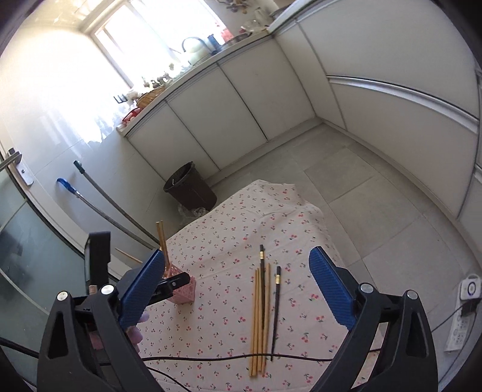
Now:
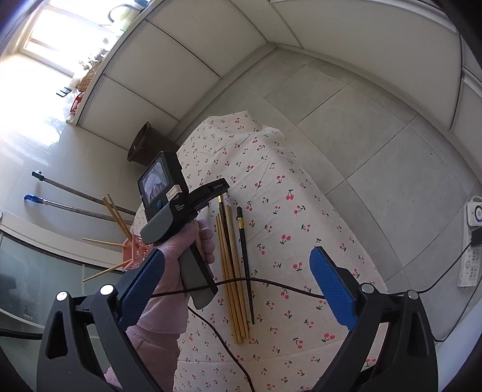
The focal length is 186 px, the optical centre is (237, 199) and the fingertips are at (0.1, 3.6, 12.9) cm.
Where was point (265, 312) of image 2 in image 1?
[285, 351]
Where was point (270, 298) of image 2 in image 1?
[291, 341]
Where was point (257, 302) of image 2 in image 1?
[279, 343]
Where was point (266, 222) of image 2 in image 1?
[300, 283]
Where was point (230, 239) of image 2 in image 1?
[266, 290]
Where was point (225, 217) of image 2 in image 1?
[264, 272]
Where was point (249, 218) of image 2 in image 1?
[286, 277]
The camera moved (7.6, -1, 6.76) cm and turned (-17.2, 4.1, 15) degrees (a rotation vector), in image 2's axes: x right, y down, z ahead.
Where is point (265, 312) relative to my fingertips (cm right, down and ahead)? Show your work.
In image 1: (285, 351)
Lens distortion: too large to triangulate
Depth ≈ 23.2 cm
Right of the camera ≈ 4.1 cm
Down from the camera ≈ 16.3 cm
From the fingertips = (right, down, depth) − fingertips = (4.1, 16.3, 23.2) − (0.1, 3.6, 12.9) = (4.0, 12.7, 10.3) cm
Would the fingertips close on that exact spot? no
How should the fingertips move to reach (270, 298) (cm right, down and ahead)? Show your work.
In image 1: (291, 341)
Lens distortion: too large to triangulate
Depth ≈ 23.7 cm
Right of the camera ≈ 4.7 cm
Down from the camera ≈ 14.3 cm
From the fingertips = (right, down, depth) − fingertips = (4.7, 14.3, 23.7) − (0.1, 3.6, 12.9) = (4.6, 10.7, 10.8) cm
Would the fingertips close on that exact spot? no
